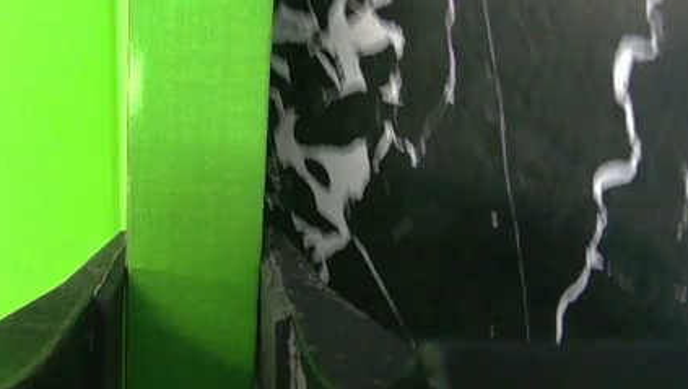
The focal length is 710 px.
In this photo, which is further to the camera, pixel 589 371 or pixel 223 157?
pixel 223 157

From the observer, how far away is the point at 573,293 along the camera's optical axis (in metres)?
0.156

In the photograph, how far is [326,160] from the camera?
0.177 meters

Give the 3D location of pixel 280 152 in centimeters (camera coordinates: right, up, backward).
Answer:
(-1.7, 1.1, -18.2)

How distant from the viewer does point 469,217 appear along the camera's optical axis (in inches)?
6.41

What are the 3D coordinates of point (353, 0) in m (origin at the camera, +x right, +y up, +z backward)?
(0.002, 0.045, -0.165)

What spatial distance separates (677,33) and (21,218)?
5.44 inches

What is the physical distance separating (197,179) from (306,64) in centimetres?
6.8

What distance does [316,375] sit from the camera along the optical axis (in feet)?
0.240

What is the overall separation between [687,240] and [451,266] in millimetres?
47

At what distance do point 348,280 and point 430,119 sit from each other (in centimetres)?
4.6

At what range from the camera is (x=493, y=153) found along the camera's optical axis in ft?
0.516

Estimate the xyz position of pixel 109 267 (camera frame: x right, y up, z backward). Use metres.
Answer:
(-0.039, -0.012, -0.115)

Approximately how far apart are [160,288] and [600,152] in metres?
0.090

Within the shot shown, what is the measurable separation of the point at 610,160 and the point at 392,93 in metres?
0.047

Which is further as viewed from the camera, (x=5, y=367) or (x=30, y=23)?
(x=30, y=23)

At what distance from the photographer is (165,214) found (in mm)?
114

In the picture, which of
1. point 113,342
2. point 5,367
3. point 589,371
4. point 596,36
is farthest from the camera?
point 596,36

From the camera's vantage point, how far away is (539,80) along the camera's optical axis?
15.0 centimetres

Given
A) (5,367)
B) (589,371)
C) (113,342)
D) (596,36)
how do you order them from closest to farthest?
1. (589,371)
2. (5,367)
3. (113,342)
4. (596,36)

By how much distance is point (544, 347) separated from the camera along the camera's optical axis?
36mm

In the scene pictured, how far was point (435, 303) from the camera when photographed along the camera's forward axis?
0.171 m
